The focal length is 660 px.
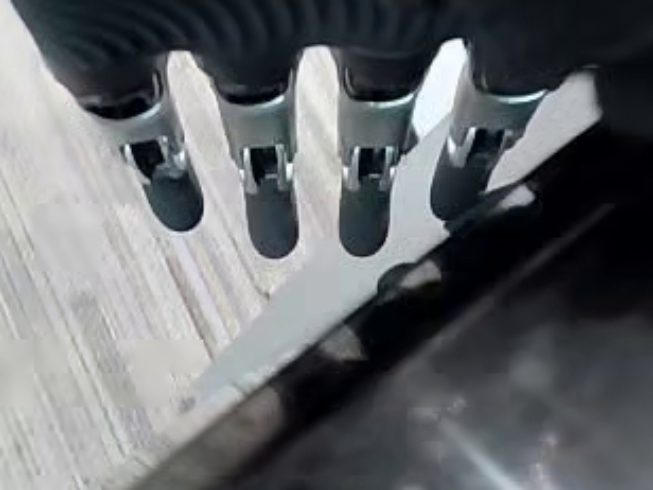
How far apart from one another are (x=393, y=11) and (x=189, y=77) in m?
0.780

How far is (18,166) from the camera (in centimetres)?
66.3

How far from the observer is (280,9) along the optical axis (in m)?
0.086

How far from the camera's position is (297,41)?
0.093 meters

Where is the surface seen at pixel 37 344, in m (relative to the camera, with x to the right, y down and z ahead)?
(-0.263, 0.091, 0.595)

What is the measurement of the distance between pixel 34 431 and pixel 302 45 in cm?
56.1

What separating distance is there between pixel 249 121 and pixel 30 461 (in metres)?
0.516

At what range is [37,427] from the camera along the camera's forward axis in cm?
56.1

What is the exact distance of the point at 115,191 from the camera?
70.7cm

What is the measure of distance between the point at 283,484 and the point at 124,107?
17.0 centimetres

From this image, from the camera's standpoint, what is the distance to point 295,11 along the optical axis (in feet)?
0.283

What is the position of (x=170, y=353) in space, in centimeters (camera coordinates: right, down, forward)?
(-15.7, 10.9, 65.9)

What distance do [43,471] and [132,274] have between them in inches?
8.40

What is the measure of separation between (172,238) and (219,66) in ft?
2.089

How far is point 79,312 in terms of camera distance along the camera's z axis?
0.629 metres

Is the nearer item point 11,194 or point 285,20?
point 285,20

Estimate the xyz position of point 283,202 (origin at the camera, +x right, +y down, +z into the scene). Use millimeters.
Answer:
(-11, -10, 168)

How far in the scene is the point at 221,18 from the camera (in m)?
0.087

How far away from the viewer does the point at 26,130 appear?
27.00 inches
